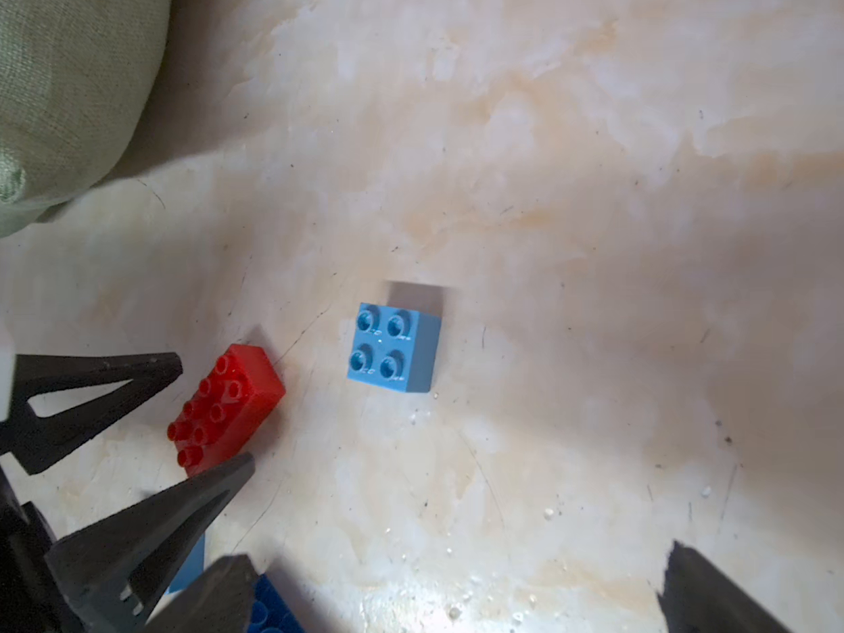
The z-distance from the camera to the light blue lego brick at <395, 341> is nineteen centimetres.
The physical width of the light blue lego brick at <395, 341> comes out to four centimetres.
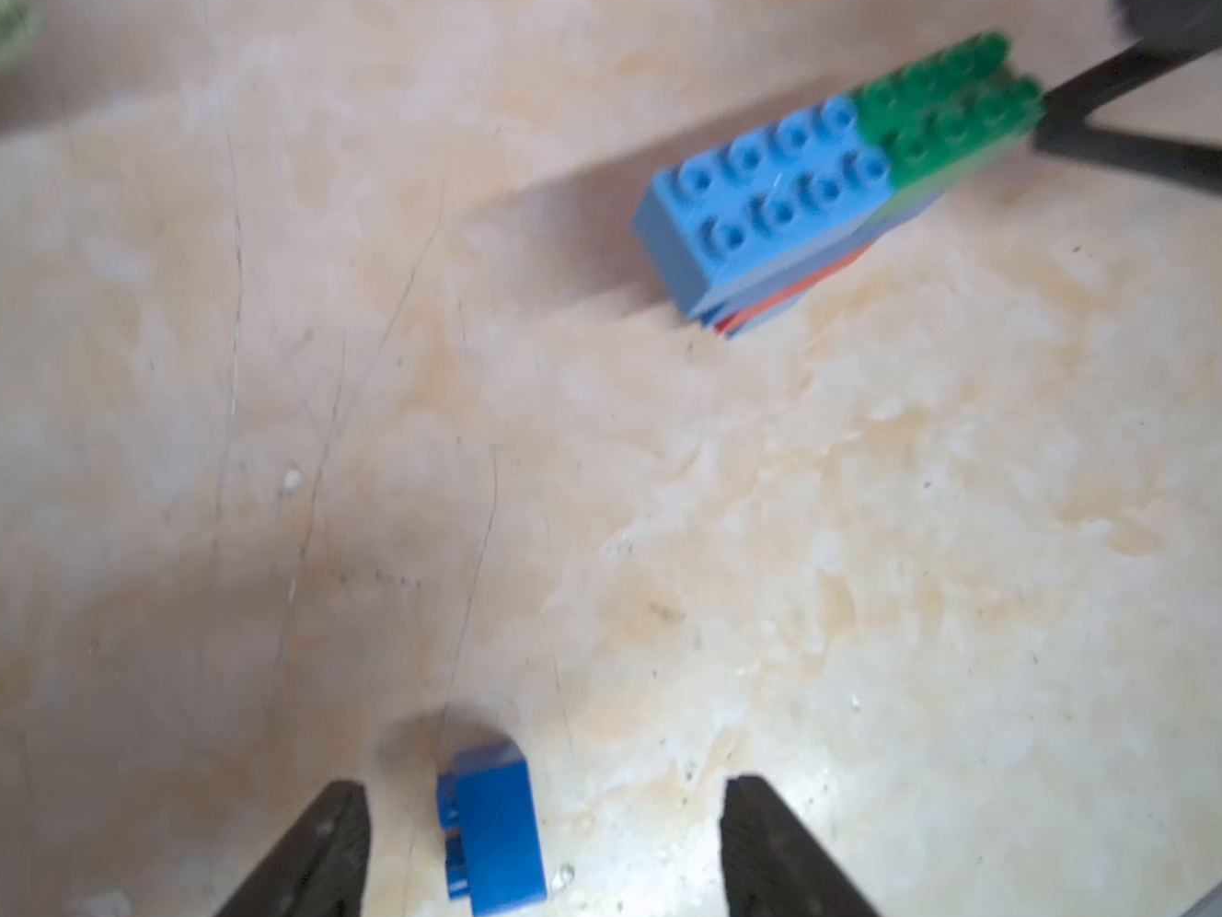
The z-distance from the camera to the blue toy brick at <738, 210> is sixteen centimetres.
The physical width of the blue toy brick at <738, 210> comes out to three centimetres.
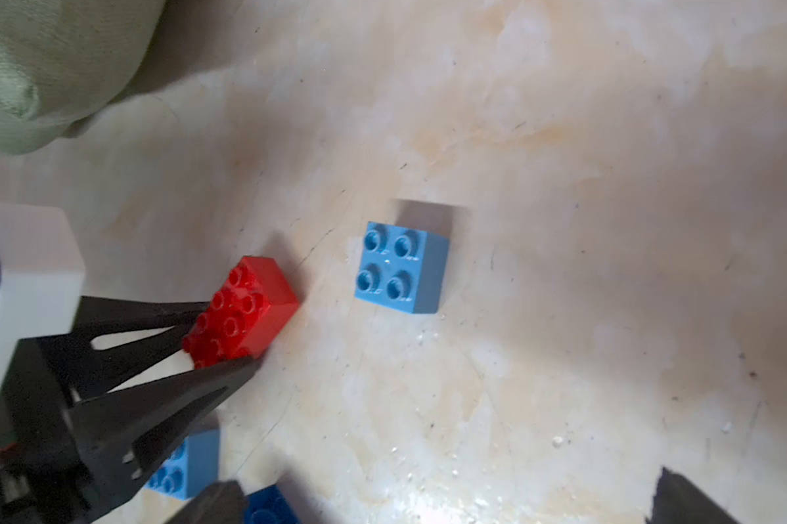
The z-distance from the camera to the light blue lego brick at <403, 255> is eighteen centimetres.
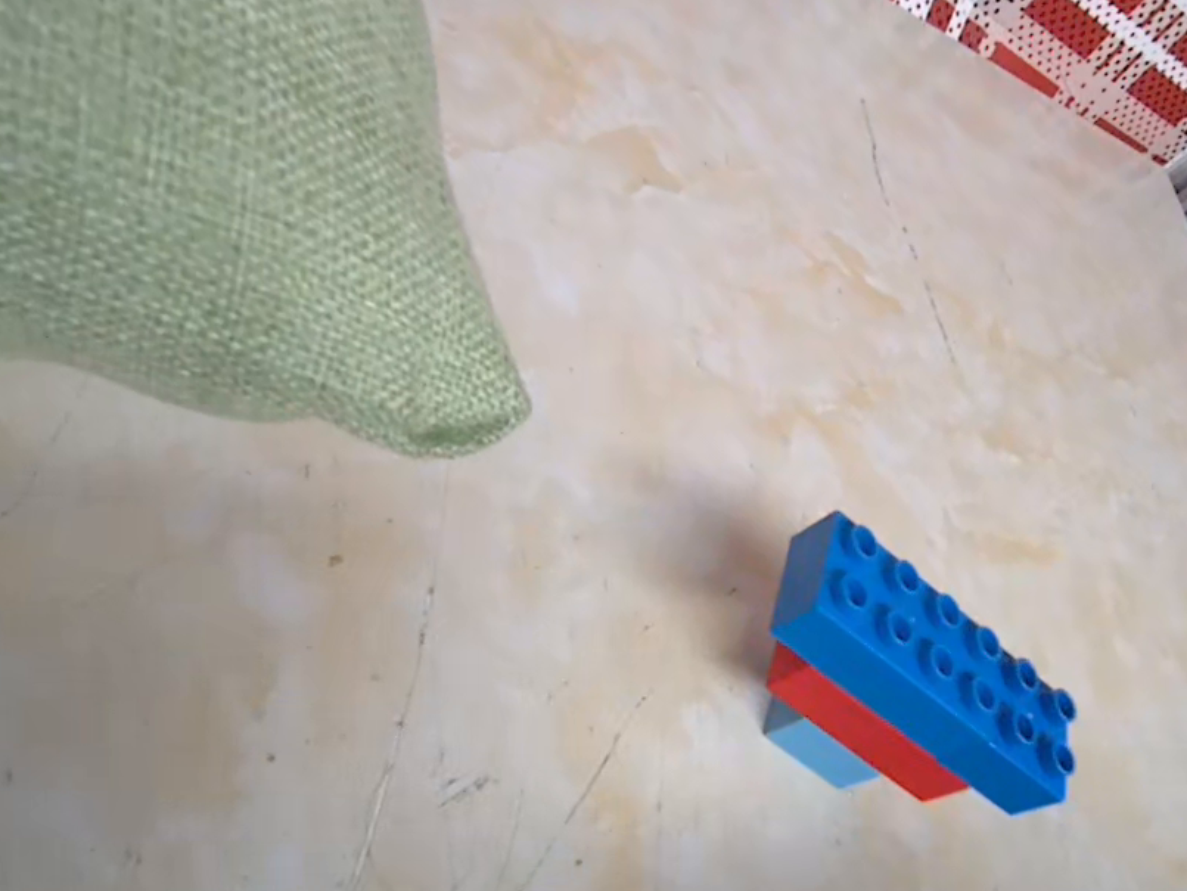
The z-distance from the camera to the small dark blue lego brick at <867, 621> is twenty-six centimetres.
